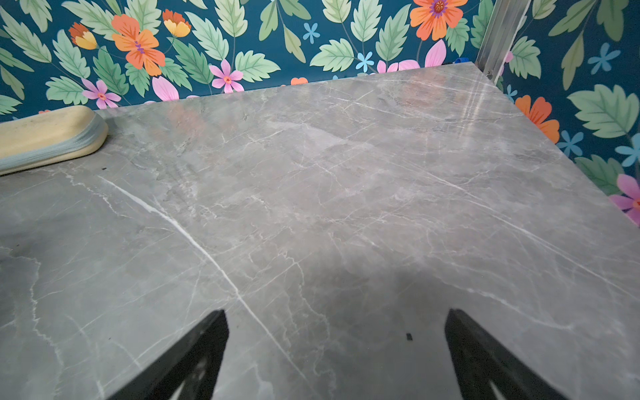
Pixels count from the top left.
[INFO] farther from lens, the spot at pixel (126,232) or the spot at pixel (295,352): The spot at pixel (126,232).
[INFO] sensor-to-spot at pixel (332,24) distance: 36.5 centimetres.
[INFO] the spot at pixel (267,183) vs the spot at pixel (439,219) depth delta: 5.1 centimetres.
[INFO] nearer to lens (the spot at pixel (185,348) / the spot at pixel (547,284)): The spot at pixel (185,348).
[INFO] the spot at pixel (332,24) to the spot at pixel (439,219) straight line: 33.7 centimetres.
